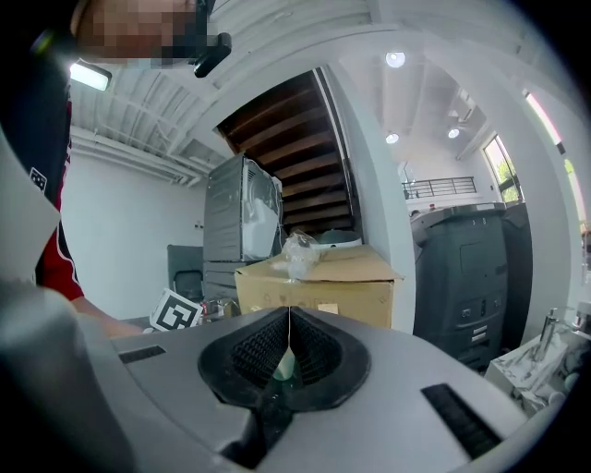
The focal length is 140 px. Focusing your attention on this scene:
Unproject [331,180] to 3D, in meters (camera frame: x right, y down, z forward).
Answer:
(0.482, -0.744, 1.757)

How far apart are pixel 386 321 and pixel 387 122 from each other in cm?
471.1

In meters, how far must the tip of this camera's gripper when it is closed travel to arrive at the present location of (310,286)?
0.25

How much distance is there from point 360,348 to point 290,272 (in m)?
0.47

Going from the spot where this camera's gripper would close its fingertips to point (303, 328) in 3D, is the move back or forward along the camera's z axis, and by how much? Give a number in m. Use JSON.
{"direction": "back", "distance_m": 0.023}

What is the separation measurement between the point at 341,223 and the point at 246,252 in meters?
1.79

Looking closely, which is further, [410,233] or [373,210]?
[373,210]

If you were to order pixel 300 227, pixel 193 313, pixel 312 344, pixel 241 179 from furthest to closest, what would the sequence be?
pixel 300 227 → pixel 241 179 → pixel 193 313 → pixel 312 344

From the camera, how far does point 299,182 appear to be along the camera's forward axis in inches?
76.30

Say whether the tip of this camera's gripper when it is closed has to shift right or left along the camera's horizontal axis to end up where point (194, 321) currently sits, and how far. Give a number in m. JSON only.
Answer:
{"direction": "left", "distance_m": 0.152}

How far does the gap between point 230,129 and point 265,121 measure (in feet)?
1.54

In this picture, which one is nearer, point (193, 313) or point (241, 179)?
point (193, 313)

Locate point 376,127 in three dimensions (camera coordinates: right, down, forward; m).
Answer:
(0.398, -0.535, 0.522)

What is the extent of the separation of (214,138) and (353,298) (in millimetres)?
2073

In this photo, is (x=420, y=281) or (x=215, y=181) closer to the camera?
(x=420, y=281)

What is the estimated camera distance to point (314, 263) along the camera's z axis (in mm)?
531

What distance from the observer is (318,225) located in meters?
2.43

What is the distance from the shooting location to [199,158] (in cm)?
168.4

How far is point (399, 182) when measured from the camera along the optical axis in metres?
0.47

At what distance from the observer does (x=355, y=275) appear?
0.33m

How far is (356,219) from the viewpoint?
6.829ft

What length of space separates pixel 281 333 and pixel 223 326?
42 mm

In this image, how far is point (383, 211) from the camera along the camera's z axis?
19.66 inches

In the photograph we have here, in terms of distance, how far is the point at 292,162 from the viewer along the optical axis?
171.1 centimetres

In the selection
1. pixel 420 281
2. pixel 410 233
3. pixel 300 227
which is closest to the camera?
pixel 410 233

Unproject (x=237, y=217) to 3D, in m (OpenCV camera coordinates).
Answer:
(-0.387, -0.128, 0.903)

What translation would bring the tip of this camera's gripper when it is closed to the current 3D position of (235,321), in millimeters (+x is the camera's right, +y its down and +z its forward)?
(-29, -1, -32)
